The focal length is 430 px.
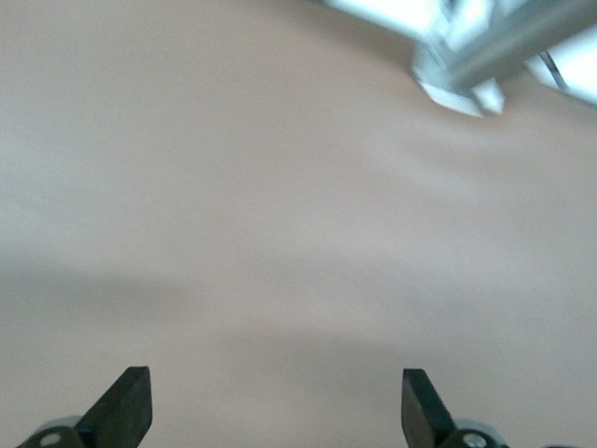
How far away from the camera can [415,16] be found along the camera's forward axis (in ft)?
1.210

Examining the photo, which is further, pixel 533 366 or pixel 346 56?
pixel 533 366

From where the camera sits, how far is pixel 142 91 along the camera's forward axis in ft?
1.053

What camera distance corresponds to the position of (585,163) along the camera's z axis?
0.405m

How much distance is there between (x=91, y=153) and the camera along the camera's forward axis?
0.313m

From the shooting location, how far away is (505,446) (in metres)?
0.105

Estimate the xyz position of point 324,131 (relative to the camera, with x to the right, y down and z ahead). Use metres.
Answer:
(0.021, -0.075, 0.350)

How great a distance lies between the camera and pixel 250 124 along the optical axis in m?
0.338

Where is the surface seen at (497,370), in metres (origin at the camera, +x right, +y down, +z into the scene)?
(0.181, 0.133, 0.382)

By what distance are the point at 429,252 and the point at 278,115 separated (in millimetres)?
172

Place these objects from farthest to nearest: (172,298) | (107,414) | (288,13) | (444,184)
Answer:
(444,184) → (288,13) → (172,298) → (107,414)

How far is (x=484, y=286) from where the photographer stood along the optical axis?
380 millimetres

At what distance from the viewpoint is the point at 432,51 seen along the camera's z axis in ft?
1.181

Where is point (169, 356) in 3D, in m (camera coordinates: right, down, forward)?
(-0.098, 0.101, 0.322)

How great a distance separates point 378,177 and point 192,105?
0.525 ft

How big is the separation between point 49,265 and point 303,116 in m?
0.221

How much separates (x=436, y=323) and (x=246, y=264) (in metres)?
0.174

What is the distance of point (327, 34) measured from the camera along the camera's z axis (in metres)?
0.352

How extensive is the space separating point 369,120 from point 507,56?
0.362 ft

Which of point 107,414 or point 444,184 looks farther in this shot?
point 444,184

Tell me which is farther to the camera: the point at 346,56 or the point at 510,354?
the point at 510,354

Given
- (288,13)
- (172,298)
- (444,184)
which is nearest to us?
(172,298)
